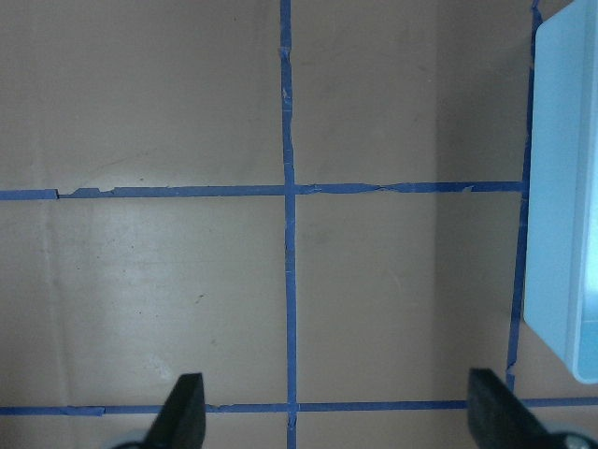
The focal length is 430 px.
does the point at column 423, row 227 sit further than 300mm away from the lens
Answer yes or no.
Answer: yes
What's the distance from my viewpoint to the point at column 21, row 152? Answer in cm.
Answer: 42.9cm
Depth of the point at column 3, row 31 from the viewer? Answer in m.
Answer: 0.408m
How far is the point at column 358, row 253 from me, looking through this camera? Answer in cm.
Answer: 44.8cm
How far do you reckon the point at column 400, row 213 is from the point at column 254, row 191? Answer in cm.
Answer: 14.9cm
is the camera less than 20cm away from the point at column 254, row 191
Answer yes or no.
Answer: no
